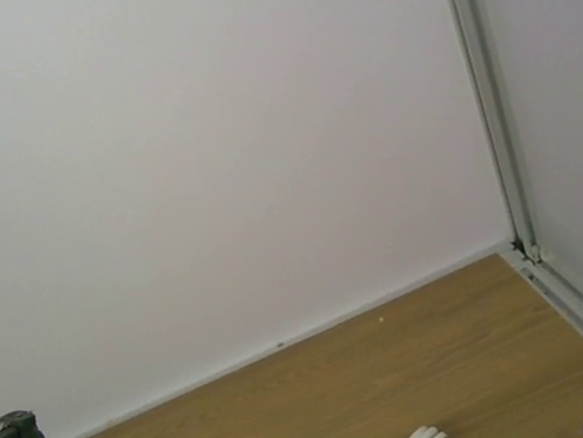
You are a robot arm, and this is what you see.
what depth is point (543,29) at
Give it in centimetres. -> 51.8 centimetres, roughly.
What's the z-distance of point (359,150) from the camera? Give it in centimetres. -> 69.8 centimetres or so.
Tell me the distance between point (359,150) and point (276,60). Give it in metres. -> It comes to 0.147 metres.
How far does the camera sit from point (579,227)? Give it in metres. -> I'd estimate 0.610 metres.
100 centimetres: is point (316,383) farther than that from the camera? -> No
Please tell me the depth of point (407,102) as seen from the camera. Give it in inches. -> I'd estimate 26.9 inches.
